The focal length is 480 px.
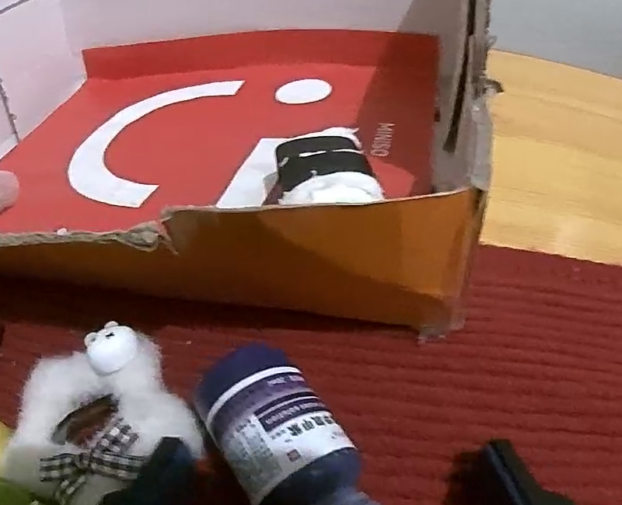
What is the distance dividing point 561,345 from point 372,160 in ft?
0.368

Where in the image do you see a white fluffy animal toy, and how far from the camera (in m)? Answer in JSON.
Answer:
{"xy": [103, 401], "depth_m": 0.122}

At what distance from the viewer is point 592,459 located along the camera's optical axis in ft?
0.329

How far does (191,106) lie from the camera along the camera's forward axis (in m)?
0.270

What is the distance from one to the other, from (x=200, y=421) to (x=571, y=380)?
0.349ft

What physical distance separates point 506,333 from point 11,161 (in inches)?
11.24

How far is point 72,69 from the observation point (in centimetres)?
31.5

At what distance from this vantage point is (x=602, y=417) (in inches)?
4.30

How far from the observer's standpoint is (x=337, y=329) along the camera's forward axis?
0.142 metres

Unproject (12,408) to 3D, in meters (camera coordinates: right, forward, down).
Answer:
(-0.099, 0.128, 0.047)

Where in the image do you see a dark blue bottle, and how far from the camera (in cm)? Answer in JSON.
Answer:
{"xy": [294, 451], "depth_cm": 9.3}

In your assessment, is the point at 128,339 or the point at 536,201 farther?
the point at 536,201

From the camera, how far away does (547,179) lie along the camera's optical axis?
0.678ft

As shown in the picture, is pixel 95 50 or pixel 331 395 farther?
pixel 95 50

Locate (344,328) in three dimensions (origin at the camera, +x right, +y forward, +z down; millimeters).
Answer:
(10, 142, 23)

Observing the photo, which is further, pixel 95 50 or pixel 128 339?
pixel 95 50

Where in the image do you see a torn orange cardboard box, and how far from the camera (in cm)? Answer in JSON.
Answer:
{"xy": [337, 261], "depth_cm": 11.6}

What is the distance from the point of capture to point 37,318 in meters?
0.154

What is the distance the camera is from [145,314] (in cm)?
15.1

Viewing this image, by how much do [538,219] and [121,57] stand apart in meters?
0.293
